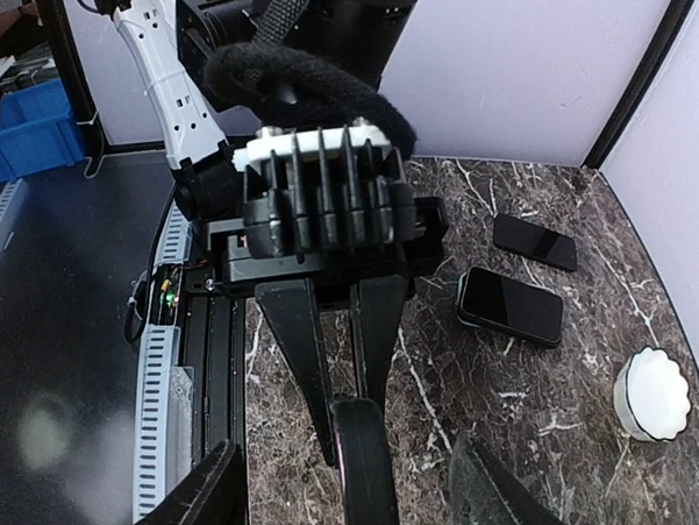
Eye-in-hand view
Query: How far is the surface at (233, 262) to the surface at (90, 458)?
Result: The distance is about 385 mm.
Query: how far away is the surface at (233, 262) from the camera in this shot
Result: The camera is 147 mm from the surface at (233, 262).
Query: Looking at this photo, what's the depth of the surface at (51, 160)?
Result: Maybe 556 mm.
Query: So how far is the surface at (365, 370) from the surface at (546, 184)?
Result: I get 669 mm.
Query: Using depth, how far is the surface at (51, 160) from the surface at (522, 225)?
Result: It's about 817 mm.
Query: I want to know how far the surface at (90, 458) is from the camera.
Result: I'd say 345 mm.
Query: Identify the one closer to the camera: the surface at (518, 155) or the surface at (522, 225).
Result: The surface at (522, 225) is in front.
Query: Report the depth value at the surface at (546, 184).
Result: The depth is 677 mm.
